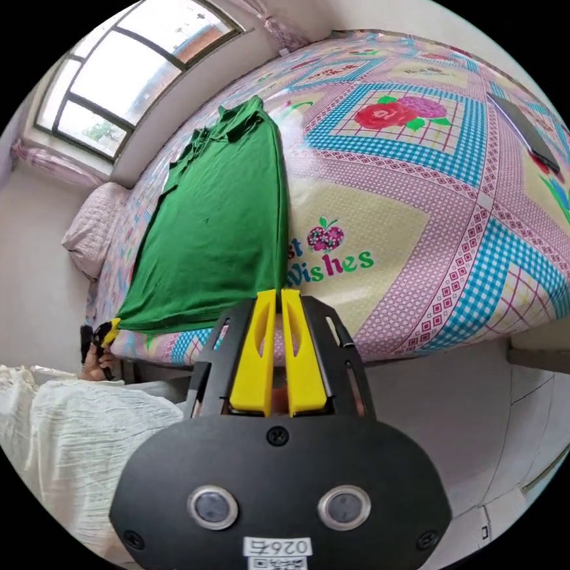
Operator: Pixel 321,197 is how far from the camera, in mm? No need to be exact.
Robot: 259
Operator: When you look at this picture and think about how far things are from the camera, which would you say is nearer, pixel 355,432 or pixel 247,177?
Robot: pixel 355,432
Operator: What's the distance to pixel 337,250 from the camera position, in mm? No need to be exact.
Robot: 236
Operator: Depth comparison between pixel 332,420 and pixel 381,319: which is farther?
Robot: pixel 381,319
Operator: Estimate how far from the lens pixel 265,147 is. I need it in mm. No need to be exact.
Robot: 373
